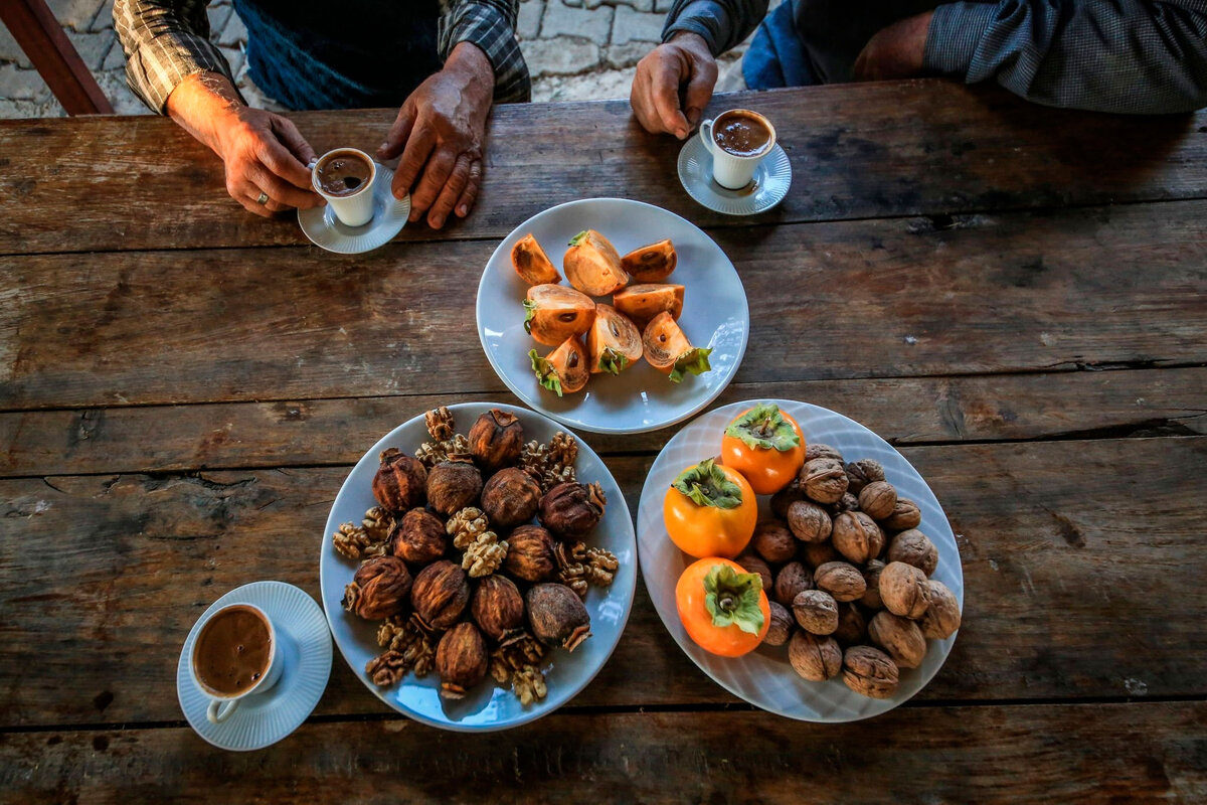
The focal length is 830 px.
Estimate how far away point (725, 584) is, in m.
0.552
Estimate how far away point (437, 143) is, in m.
0.796
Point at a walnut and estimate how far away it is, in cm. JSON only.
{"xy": [461, 660], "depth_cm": 54.8}
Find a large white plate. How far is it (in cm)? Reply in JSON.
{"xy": [770, 660], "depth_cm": 57.9}
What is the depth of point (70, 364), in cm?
72.0
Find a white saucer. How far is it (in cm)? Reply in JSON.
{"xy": [292, 681], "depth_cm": 57.4}
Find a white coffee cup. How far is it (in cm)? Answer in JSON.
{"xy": [261, 684], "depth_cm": 54.2}
